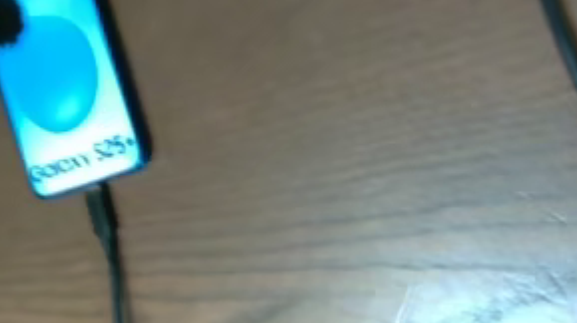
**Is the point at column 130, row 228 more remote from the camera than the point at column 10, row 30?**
yes

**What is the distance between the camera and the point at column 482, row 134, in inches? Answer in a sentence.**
It's 9.2 inches away.

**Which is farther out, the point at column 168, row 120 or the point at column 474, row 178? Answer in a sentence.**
The point at column 168, row 120 is further away.

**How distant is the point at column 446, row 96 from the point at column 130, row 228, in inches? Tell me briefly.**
About 6.1 inches apart.

